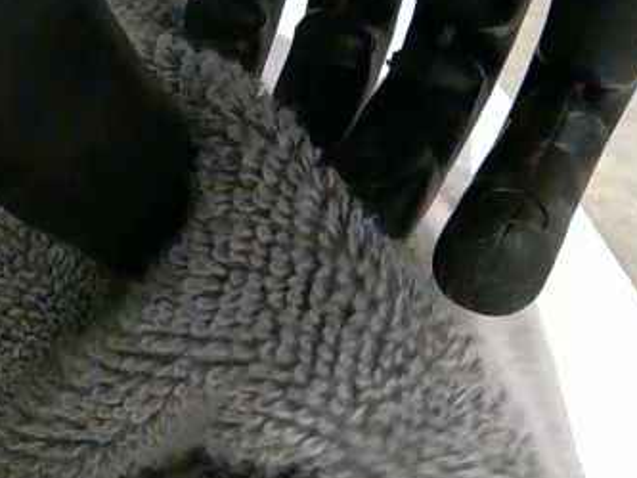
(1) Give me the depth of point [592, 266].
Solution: Somewhere near 54.3 cm.
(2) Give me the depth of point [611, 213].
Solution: Somewhere near 60.8 cm.
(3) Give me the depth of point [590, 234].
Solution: Somewhere near 59.1 cm.
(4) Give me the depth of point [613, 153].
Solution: Somewhere near 61.5 cm.
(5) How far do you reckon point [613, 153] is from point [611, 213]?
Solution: Approximately 4.7 cm.
